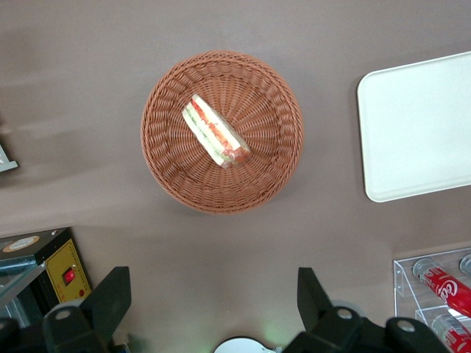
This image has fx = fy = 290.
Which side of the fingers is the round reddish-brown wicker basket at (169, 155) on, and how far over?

Left 11.9cm

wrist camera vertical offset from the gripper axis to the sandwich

Up 7.7cm

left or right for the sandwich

Left

